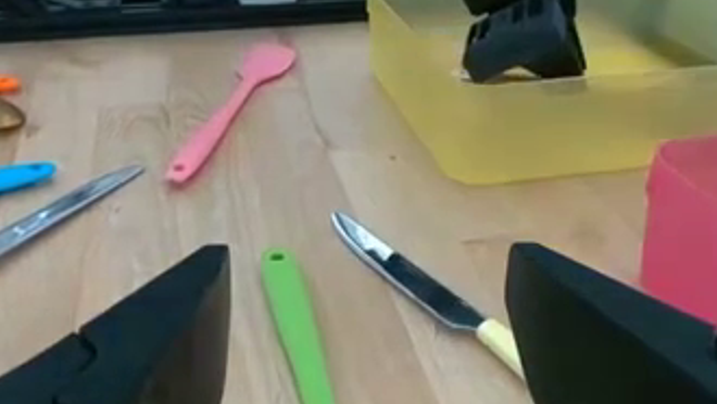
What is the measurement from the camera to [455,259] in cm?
35.2

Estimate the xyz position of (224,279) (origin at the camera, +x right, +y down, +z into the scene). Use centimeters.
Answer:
(-1.9, 1.1, 9.7)

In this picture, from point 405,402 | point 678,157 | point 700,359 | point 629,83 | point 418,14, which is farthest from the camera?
point 418,14

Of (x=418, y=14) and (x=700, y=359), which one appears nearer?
(x=700, y=359)

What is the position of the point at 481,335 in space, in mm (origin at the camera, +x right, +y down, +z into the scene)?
(50, 55, 304)

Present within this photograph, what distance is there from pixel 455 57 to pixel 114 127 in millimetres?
256

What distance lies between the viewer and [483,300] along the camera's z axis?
33.0 cm

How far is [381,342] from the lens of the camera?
304mm

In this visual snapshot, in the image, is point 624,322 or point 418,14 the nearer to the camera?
point 624,322

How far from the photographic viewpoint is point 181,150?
0.420 m

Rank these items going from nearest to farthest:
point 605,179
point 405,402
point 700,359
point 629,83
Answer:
point 700,359
point 405,402
point 629,83
point 605,179

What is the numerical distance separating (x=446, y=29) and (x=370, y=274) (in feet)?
0.834

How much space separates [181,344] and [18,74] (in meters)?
0.487

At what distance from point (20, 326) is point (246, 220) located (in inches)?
4.77

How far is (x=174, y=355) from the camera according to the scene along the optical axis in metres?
0.075

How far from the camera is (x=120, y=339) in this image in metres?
0.071

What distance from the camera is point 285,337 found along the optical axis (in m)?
0.296

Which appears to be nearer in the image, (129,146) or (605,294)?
(605,294)

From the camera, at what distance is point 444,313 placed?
1.026ft

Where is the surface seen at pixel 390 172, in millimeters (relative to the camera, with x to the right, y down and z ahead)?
(17, -18, 413)

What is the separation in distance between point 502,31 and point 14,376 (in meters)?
0.360

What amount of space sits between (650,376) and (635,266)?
30.3 centimetres

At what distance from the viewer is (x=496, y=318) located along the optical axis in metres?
0.321
